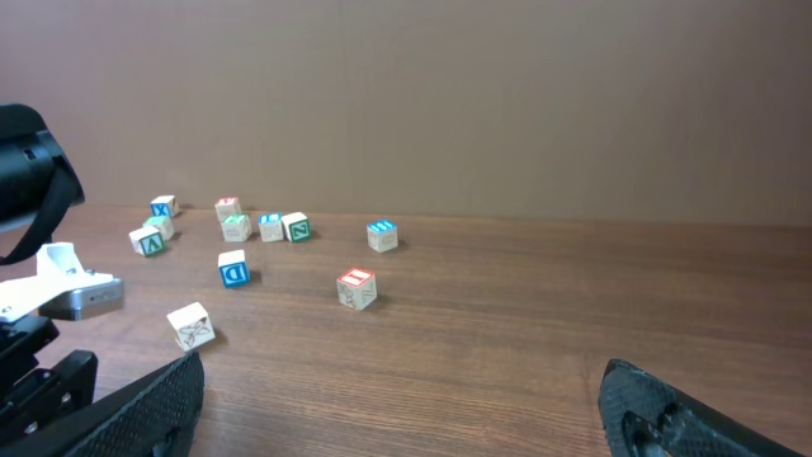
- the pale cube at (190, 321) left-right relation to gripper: Left
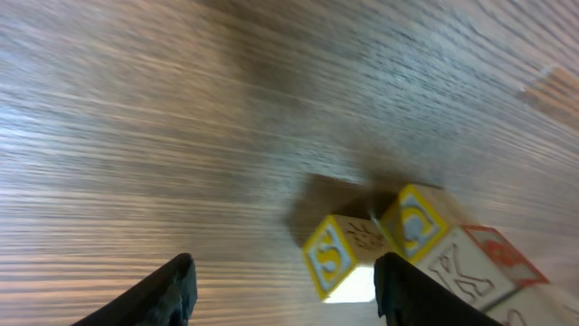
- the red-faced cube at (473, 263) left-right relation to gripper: Right
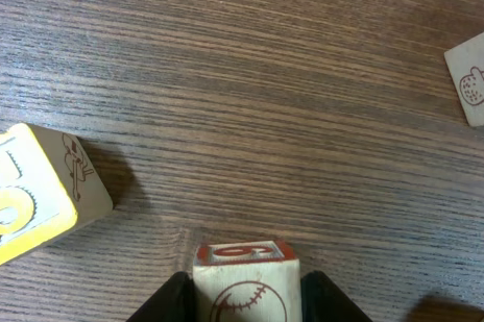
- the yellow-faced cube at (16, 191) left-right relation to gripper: Left
